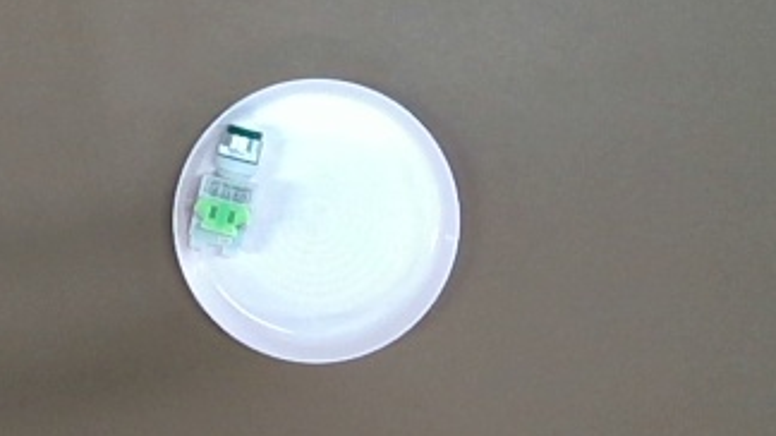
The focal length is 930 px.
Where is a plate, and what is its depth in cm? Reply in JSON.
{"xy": [341, 259], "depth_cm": 61.8}
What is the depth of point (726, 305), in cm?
61.3
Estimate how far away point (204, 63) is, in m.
0.612
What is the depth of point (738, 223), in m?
0.609
